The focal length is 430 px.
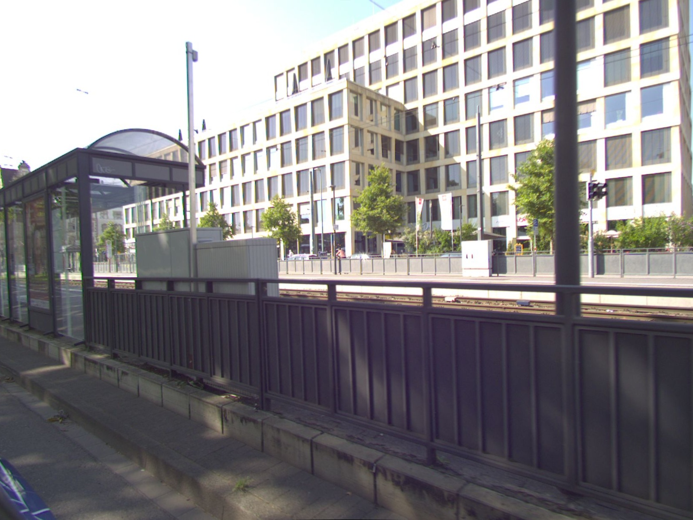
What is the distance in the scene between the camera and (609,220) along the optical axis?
39.7 metres

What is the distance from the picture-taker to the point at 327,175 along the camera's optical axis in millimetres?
47764

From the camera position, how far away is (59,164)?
6234 mm

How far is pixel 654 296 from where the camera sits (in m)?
10.4

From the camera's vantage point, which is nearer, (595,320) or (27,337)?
(27,337)

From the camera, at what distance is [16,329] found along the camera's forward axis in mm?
7639

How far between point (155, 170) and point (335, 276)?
4.89 m

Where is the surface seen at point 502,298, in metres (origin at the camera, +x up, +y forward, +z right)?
(-1.05, 11.93, 4.32)

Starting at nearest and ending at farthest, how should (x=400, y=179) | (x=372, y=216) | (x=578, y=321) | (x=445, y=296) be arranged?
(x=578, y=321) → (x=445, y=296) → (x=372, y=216) → (x=400, y=179)

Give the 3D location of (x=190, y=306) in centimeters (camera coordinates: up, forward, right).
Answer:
(-100, 963, -347)

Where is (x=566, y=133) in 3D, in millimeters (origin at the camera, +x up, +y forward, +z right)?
(550, 1931, 988)

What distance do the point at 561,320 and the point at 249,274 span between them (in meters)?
6.73

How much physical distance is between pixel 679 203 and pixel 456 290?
110 ft

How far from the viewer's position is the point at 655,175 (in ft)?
123

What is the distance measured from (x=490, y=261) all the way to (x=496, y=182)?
32161 mm

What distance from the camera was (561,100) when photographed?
1.94 m

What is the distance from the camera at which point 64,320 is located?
19.9 feet

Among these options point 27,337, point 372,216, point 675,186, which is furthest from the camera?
point 675,186

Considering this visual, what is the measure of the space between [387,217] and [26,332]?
27479 millimetres

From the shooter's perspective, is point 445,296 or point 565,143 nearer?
point 565,143

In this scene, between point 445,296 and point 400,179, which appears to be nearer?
point 445,296

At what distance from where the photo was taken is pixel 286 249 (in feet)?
149

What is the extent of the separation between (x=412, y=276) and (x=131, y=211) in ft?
16.6
